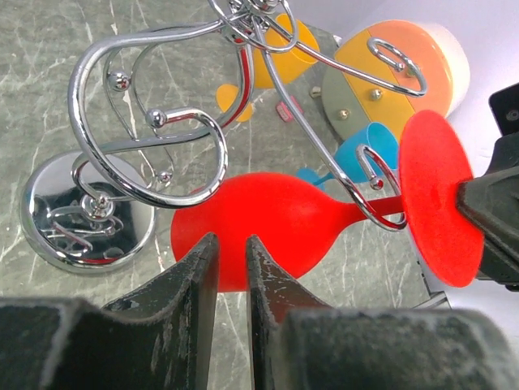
Question: Does the bowl located at (268, 220) lie closer than 7 cm to the tips of the claw?
Answer: Yes

